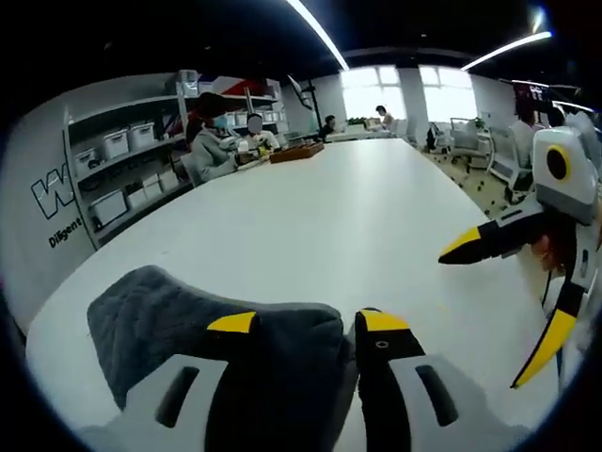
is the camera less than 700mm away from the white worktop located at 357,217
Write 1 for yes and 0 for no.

1

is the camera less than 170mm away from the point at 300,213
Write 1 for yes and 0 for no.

0

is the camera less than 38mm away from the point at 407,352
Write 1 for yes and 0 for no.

0

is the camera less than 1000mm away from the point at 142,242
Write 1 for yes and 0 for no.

1

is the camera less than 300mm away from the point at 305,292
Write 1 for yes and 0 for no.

1

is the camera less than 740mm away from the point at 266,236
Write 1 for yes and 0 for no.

1

